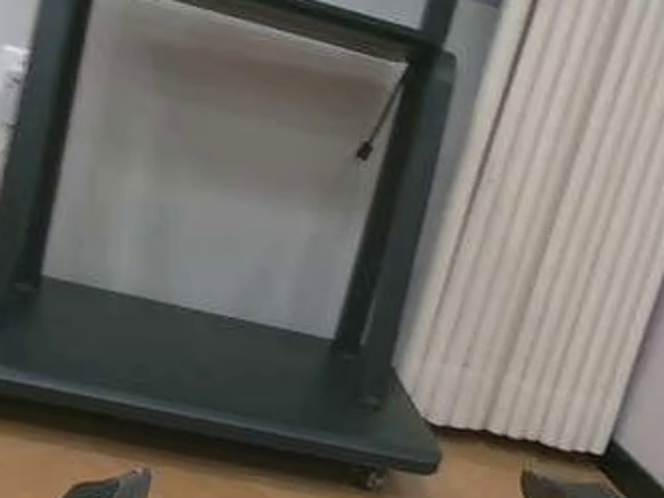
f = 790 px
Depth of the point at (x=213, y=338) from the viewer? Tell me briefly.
Maybe 4.0 feet.
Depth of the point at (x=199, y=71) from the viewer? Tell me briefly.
Maybe 4.2 feet.
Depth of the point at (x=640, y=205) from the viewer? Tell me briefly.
Maybe 4.1 feet.
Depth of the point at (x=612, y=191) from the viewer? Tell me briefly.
Maybe 4.1 feet.
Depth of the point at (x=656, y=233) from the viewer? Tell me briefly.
Maybe 4.1 feet.
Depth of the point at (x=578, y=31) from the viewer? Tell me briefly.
Maybe 3.9 feet.
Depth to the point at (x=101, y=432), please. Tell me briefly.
Roughly 3.2 feet.
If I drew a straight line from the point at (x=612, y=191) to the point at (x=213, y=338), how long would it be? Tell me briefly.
About 2.2 feet apart.
